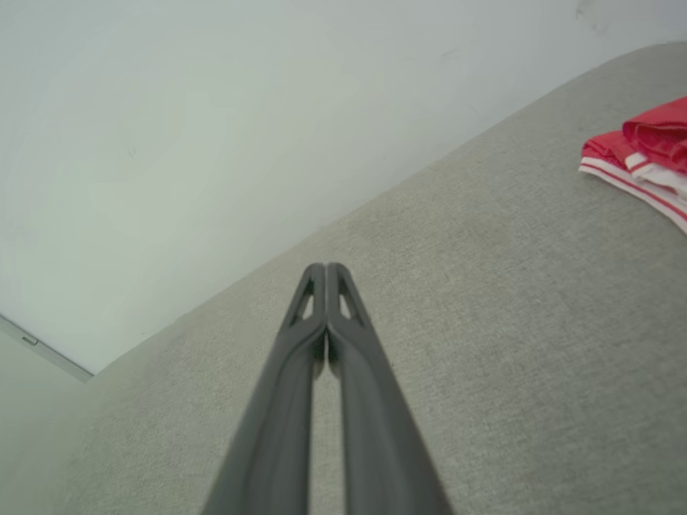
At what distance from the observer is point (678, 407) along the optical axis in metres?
0.150

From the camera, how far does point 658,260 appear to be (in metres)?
0.195

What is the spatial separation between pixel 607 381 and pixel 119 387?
0.567 metres

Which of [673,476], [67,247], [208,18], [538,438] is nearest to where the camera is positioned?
[673,476]

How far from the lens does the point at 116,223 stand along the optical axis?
28.10 inches

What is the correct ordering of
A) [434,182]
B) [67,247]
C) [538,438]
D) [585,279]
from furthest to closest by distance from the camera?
1. [67,247]
2. [434,182]
3. [585,279]
4. [538,438]

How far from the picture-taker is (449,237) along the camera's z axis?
0.991ft

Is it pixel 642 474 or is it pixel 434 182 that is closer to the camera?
pixel 642 474

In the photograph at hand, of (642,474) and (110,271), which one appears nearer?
(642,474)

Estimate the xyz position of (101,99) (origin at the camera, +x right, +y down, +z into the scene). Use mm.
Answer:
(-429, -283, 581)

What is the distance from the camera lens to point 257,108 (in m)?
0.593

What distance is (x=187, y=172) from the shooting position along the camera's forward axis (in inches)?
25.74

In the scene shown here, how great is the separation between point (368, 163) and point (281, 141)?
16.5 centimetres

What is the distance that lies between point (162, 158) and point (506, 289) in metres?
0.642

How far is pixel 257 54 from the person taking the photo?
0.549m

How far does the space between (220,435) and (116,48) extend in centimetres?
62.2

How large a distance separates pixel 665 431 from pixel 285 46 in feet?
2.019

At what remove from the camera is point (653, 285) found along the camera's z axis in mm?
187

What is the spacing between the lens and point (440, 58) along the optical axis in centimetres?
55.7

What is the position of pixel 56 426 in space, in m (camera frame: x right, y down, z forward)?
(-0.478, 0.283, 0.539)

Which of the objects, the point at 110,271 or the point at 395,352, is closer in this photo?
the point at 395,352

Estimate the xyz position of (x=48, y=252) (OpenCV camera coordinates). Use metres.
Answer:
(-0.688, -0.011, 0.758)

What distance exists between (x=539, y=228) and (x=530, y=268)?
3.8cm
